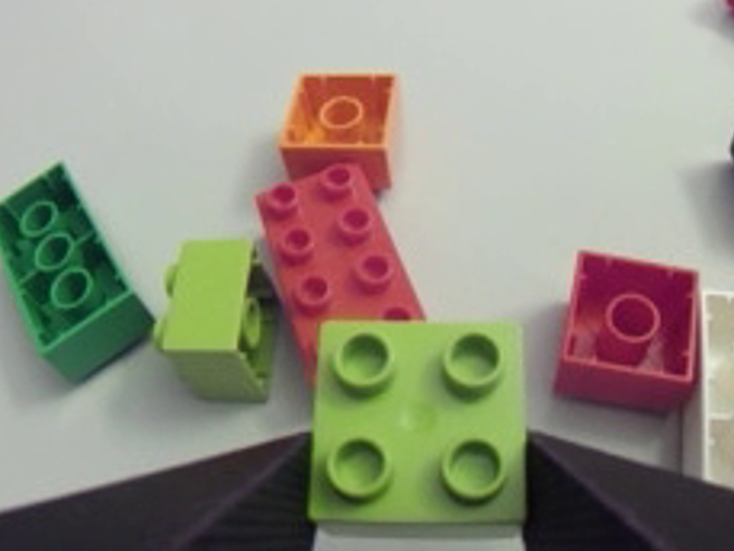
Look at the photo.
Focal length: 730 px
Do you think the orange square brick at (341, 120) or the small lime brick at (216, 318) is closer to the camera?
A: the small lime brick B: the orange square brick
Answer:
A
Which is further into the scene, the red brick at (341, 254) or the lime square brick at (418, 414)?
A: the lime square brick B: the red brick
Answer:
B
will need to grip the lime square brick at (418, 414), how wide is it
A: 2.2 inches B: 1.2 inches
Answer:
B
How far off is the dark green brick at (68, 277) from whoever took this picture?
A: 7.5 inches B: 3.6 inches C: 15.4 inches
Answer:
A
